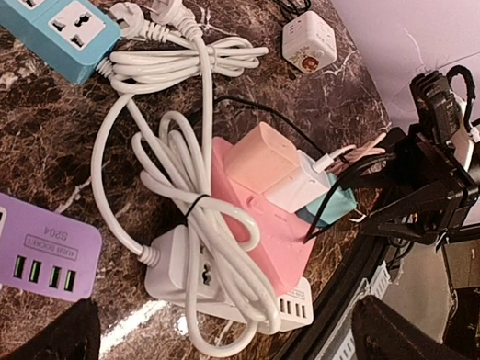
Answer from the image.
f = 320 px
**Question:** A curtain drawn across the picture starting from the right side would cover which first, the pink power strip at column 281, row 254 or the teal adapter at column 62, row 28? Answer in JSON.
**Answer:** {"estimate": "the pink power strip"}

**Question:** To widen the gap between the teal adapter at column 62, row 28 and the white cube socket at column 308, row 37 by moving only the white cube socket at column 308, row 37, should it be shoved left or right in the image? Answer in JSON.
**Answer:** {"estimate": "right"}

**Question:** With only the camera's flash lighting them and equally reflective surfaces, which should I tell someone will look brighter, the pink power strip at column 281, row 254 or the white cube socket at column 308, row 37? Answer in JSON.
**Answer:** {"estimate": "the pink power strip"}

